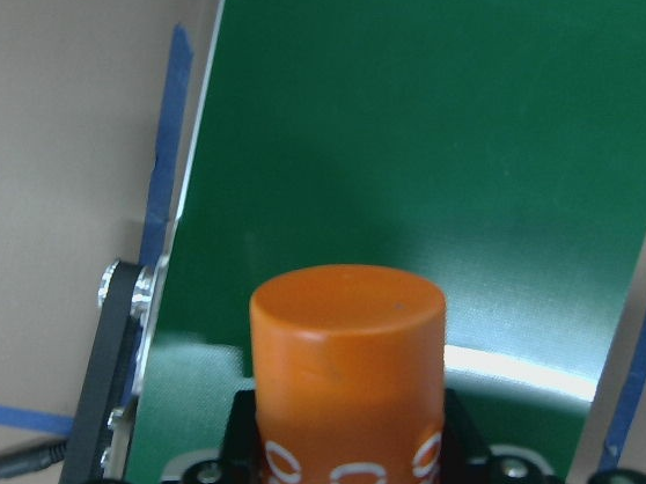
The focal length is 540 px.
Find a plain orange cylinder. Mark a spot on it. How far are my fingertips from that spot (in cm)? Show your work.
Where the fingertips would meet: pixel (343, 420), depth ≈ 16.0 cm
Plain orange cylinder: pixel (349, 336), depth ≈ 11.3 cm
Ahead = object depth − fingertip depth = 11.3 − 16.0 = -4.7 cm
Right of the fingertips ≈ -0.3 cm
Down from the fingertips ≈ -3.5 cm
Distance = √(ahead² + right² + down²) = √((-4.7)² + (-0.3)² + (-3.5)²) = 5.9 cm
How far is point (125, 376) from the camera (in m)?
0.203
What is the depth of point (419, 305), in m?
0.124
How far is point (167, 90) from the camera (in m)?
0.231
